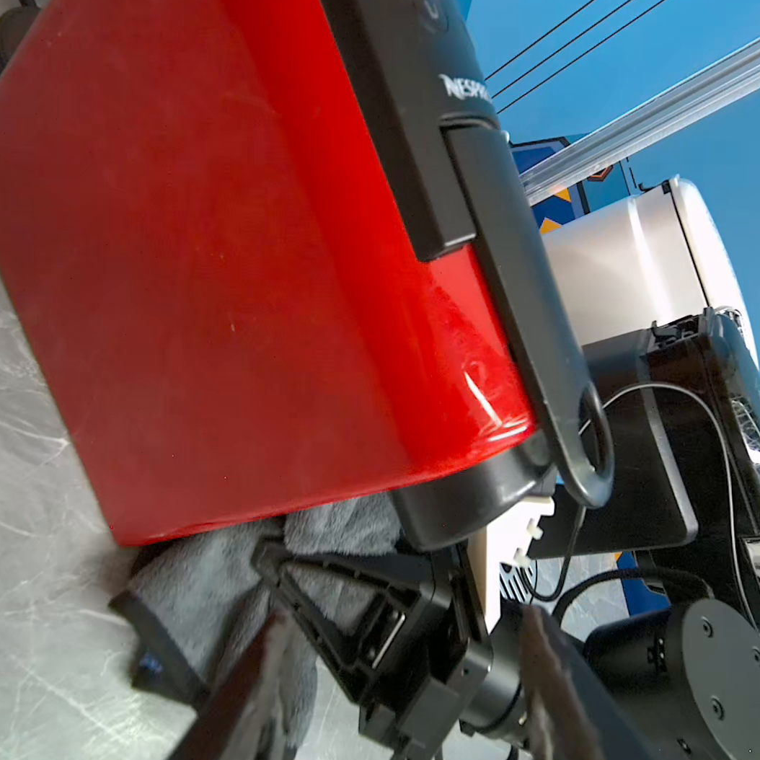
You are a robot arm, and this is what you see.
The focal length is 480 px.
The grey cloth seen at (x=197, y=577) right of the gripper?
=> No
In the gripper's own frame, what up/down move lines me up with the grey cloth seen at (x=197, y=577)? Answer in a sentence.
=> The TCP, moving up or down in the gripper frame to center on the grey cloth seen at (x=197, y=577), needs to go 94 mm down.
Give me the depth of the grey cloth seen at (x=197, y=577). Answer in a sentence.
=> Seen from the camera, the grey cloth seen at (x=197, y=577) lies at a depth of 220 mm.
